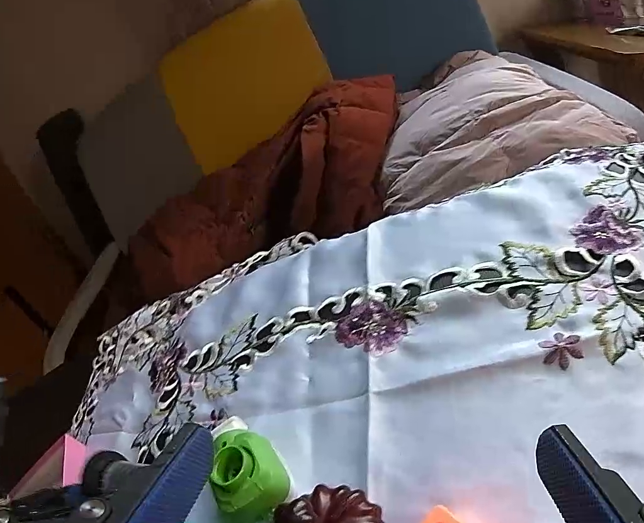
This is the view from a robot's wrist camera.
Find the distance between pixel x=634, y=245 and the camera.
22.8 cm
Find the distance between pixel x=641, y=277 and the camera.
20.6 cm
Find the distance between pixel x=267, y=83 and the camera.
80.8 cm
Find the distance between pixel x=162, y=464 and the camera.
8.2 cm
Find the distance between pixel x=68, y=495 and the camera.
19.1 cm
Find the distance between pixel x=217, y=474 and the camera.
20.6 cm
